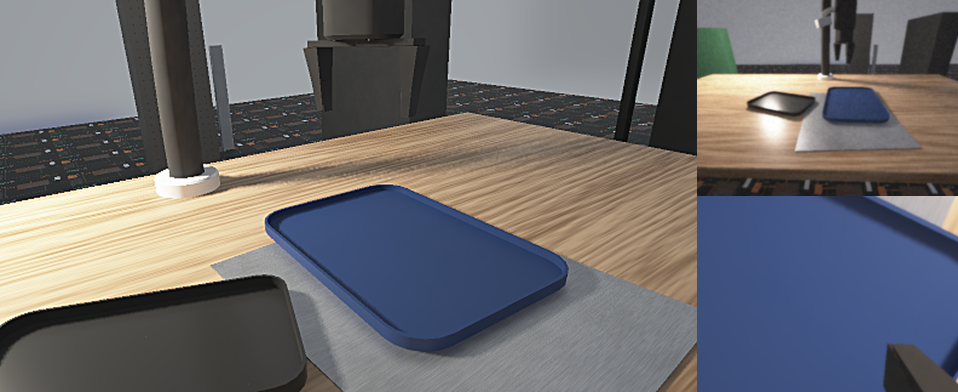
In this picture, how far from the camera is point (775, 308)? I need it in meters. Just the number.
0.264
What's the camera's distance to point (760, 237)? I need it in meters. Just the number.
0.249
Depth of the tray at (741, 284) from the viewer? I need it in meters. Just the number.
0.257
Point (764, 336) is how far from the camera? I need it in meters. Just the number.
0.270
